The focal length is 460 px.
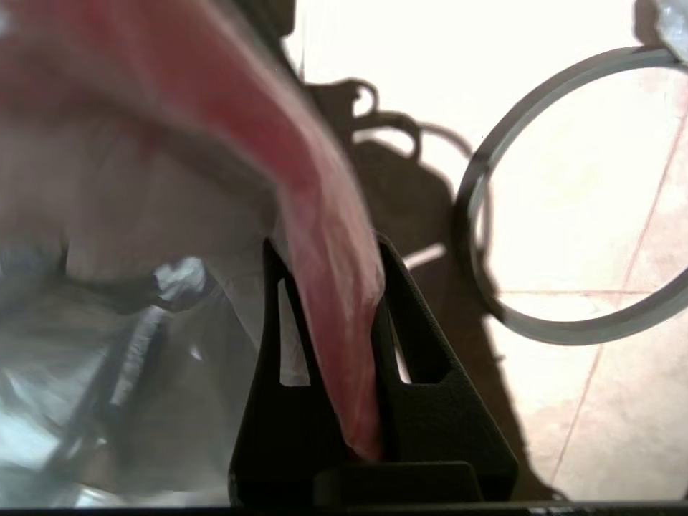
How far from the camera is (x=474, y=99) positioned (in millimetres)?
343

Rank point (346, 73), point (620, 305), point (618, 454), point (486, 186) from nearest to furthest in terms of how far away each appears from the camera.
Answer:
point (346, 73) < point (486, 186) < point (620, 305) < point (618, 454)

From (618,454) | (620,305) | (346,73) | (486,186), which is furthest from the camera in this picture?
(618,454)

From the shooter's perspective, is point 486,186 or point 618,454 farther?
point 618,454

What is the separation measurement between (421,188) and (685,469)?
490 mm

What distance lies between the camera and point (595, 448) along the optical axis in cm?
54.1

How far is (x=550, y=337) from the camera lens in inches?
18.13

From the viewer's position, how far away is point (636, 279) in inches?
17.39

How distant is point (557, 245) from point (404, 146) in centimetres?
16.7

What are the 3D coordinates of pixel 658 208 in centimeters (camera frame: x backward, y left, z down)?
(-41.1, -26.1, -4.2)

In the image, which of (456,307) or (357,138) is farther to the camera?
(456,307)

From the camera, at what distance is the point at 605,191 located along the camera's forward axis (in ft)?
1.302

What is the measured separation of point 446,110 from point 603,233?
0.603ft

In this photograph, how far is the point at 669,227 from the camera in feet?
1.381

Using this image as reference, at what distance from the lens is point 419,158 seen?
360 millimetres

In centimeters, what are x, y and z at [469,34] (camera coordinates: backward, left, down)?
(-31.8, -8.3, -15.0)

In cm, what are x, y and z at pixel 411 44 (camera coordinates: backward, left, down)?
(-31.6, -4.5, -14.3)

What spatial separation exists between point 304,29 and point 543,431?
1.534 feet

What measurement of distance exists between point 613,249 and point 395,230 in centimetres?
19.6

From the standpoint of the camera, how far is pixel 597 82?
0.354 metres

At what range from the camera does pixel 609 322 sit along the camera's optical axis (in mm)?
461

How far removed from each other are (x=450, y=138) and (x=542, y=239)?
128 mm
